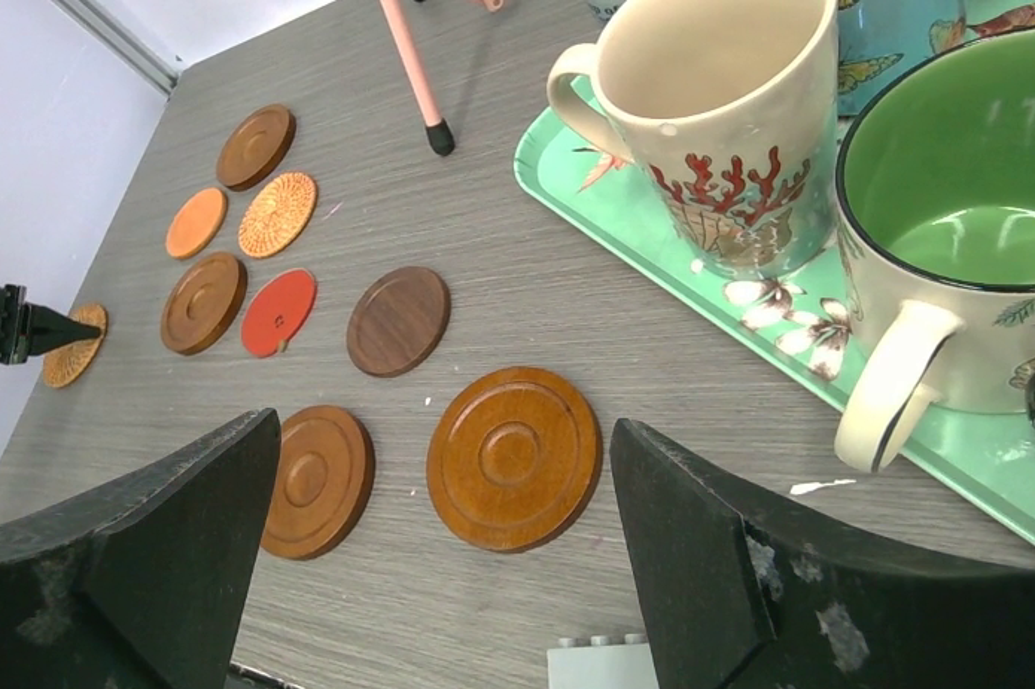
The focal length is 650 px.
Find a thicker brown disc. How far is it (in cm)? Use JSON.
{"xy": [516, 442], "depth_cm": 37.9}
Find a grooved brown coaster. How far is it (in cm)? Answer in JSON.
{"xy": [252, 152], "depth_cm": 69.2}
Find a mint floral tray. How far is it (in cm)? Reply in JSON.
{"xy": [980, 453], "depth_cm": 26.3}
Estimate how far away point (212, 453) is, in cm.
11.3
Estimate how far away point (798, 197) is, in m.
0.286
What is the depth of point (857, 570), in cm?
6.1
